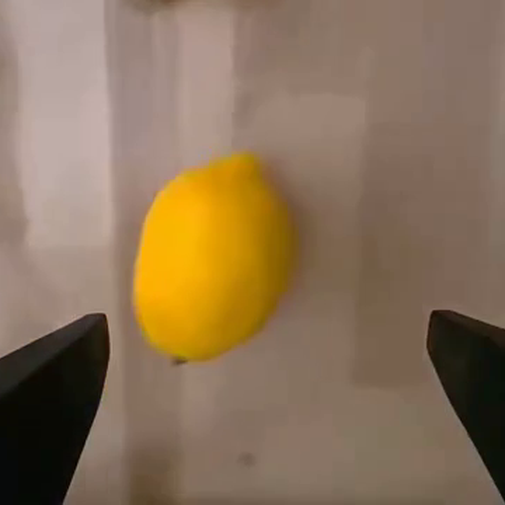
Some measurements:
the lemon at (x=215, y=258) depth estimate (centimetres) = 13
estimated width of the lemon at (x=215, y=258) (centimetres) = 6
